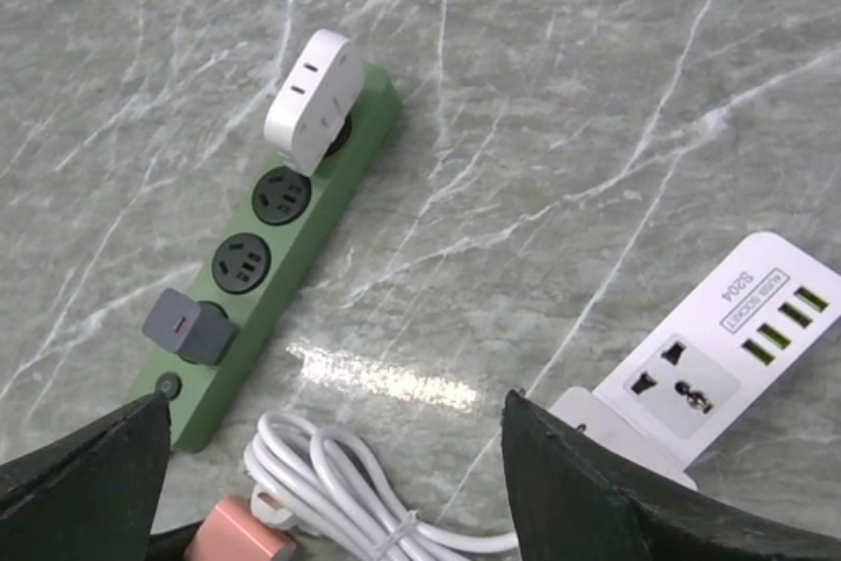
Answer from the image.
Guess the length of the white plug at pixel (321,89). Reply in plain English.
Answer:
The overall length of the white plug at pixel (321,89) works out to 0.064 metres.
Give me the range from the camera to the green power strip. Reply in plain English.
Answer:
From where the picture was taken, the green power strip is about 0.351 metres away.
